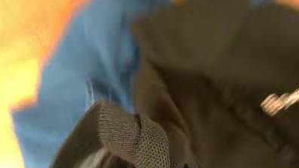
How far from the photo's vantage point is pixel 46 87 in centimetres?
28.8

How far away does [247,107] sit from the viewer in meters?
0.282

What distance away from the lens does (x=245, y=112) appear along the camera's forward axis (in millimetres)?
280

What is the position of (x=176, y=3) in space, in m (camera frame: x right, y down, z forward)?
(0.037, -0.107, 0.322)

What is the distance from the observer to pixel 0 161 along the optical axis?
26.3cm

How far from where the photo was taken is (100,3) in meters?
0.299

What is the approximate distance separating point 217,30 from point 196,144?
0.491ft

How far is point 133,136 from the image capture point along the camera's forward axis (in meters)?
0.088

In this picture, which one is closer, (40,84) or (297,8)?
(40,84)

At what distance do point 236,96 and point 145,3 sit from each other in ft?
0.543

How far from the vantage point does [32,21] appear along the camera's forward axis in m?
0.328

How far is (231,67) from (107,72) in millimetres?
151

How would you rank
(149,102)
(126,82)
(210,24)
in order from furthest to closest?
(210,24), (126,82), (149,102)

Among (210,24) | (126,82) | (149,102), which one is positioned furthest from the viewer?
(210,24)

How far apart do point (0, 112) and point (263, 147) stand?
298mm

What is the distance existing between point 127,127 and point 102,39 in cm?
22.1

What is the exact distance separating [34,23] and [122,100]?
0.160 m

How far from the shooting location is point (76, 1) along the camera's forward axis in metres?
0.348

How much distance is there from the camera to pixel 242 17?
1.035 feet

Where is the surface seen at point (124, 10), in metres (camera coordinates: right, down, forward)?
(-0.031, -0.091, 0.304)

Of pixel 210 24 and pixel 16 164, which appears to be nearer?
pixel 16 164

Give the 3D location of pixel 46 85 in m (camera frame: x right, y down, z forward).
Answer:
(-0.118, 0.002, 0.289)

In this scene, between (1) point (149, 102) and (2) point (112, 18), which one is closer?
(1) point (149, 102)
